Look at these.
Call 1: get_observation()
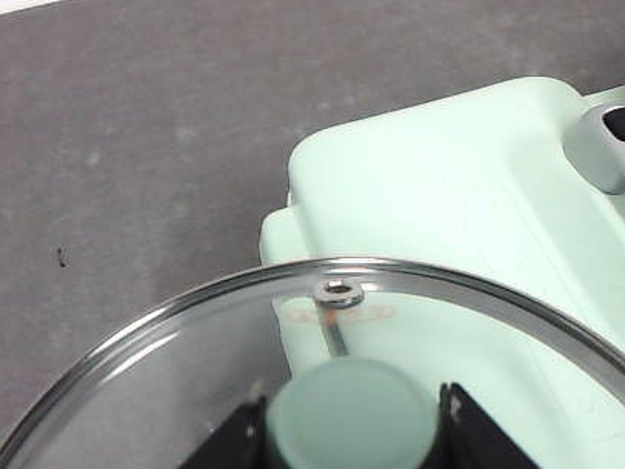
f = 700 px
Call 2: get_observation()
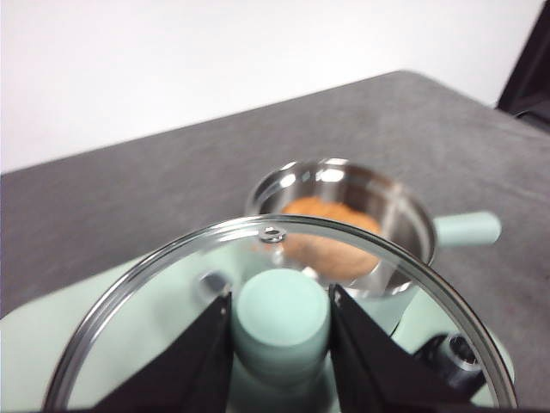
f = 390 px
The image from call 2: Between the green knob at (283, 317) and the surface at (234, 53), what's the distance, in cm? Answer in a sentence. The distance from the green knob at (283, 317) to the surface at (234, 53) is 63cm.
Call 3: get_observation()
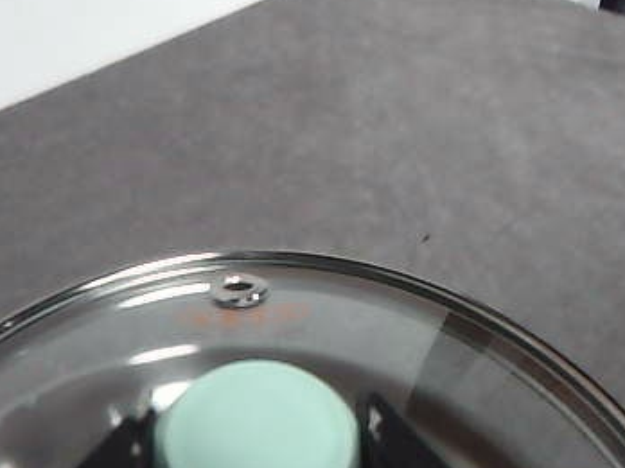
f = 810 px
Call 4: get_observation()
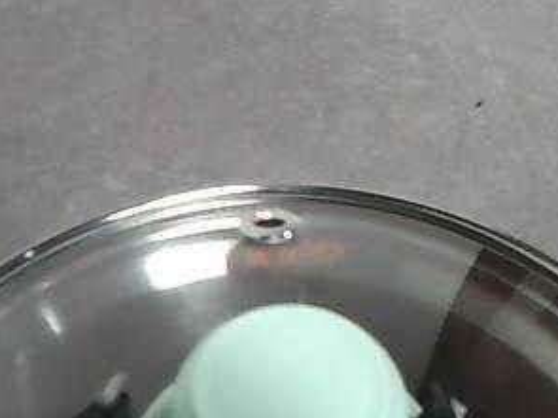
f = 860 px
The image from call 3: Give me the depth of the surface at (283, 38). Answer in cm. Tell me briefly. The surface at (283, 38) lies at roughly 67cm from the camera.
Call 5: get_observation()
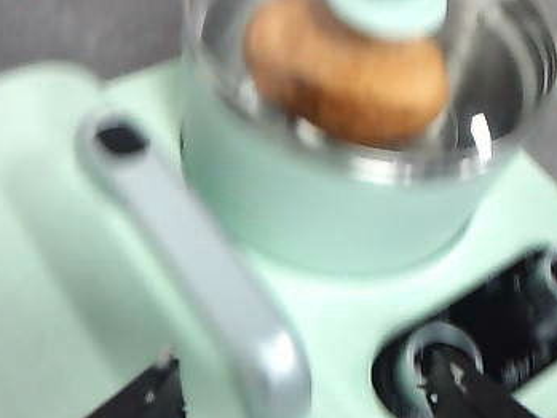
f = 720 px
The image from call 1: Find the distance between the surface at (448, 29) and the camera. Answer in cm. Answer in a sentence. Looking through the camera, the surface at (448, 29) is about 55cm away.
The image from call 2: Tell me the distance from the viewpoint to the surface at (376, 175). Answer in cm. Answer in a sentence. The camera sees the surface at (376, 175) at a depth of 37cm.
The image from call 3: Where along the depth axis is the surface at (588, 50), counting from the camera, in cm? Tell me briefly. The depth of the surface at (588, 50) is 68cm.
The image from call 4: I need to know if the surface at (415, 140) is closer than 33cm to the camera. no
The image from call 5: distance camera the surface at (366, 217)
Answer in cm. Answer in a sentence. The z-distance from the camera to the surface at (366, 217) is 29cm.
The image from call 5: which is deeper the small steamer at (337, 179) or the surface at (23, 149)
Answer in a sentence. Comparing the surface at (23, 149) and the small steamer at (337, 179), the more distant object is the surface at (23, 149).
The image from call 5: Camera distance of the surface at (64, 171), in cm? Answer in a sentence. From where the picture was taken, the surface at (64, 171) is about 31cm away.
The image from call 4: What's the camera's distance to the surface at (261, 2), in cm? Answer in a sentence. The distance from the camera to the surface at (261, 2) comes out to 52cm.
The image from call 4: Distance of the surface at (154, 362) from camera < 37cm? yes
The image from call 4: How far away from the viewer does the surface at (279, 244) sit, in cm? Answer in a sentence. From the look of it, the surface at (279, 244) is 20cm from the camera.
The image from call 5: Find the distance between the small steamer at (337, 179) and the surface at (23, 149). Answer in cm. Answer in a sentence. The estimated distance from the surface at (23, 149) to the small steamer at (337, 179) is 14cm.
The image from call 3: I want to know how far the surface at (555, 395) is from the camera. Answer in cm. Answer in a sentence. The distance from the camera to the surface at (555, 395) comes out to 18cm.
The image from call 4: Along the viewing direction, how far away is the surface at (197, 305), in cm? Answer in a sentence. Looking through the camera, the surface at (197, 305) is about 19cm away.
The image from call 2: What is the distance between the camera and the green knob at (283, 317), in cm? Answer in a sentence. The range from the camera to the green knob at (283, 317) is 11cm.
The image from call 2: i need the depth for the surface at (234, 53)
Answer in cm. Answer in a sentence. The distance from the camera to the surface at (234, 53) is 66cm.
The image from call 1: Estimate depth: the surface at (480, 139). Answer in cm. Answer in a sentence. Along the camera's viewing axis, the surface at (480, 139) is 35cm out.
